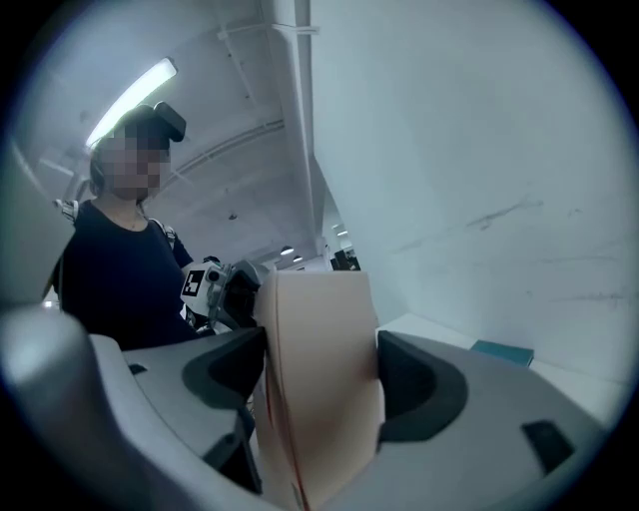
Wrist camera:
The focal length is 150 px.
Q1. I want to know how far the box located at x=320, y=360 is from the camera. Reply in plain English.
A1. Depth: 0.2 feet.

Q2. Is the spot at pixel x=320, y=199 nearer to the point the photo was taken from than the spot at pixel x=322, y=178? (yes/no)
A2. No

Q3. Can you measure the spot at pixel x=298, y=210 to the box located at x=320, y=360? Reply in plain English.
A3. Roughly 18.3 feet in a straight line.

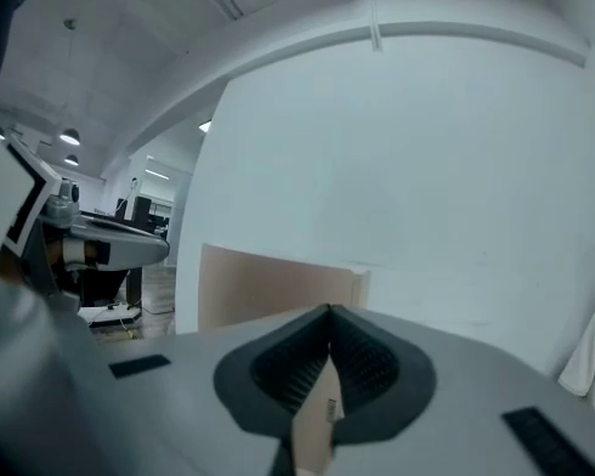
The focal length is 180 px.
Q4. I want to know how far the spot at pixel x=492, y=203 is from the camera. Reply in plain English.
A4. Depth: 1.1 feet.

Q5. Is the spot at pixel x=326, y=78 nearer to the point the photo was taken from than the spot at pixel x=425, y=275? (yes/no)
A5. No

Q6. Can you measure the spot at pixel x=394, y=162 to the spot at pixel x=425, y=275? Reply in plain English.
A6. Roughly 1.2 feet in a straight line.

